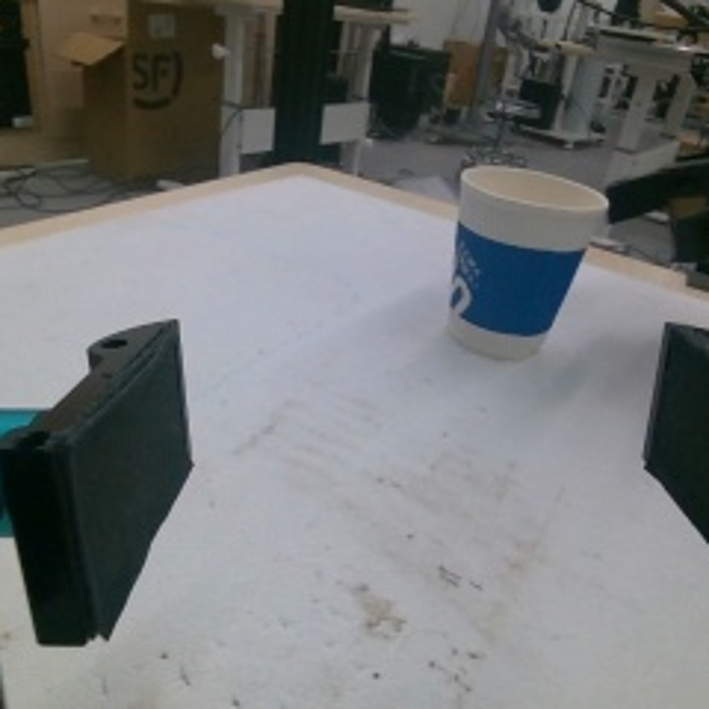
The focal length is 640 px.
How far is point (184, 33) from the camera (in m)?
2.310
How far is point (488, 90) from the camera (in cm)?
463.3
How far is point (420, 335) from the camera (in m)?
0.375
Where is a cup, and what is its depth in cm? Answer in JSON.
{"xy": [533, 223], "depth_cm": 31.6}
